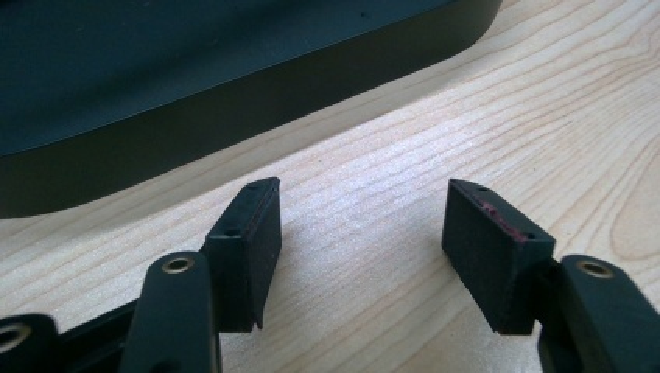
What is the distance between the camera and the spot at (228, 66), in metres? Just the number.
0.148
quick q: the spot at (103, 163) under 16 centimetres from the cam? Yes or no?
Yes
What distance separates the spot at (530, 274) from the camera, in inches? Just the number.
2.6
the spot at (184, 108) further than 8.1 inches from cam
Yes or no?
No
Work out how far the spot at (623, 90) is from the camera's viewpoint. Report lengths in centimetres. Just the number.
14.4
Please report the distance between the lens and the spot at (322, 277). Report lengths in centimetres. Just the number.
10.3
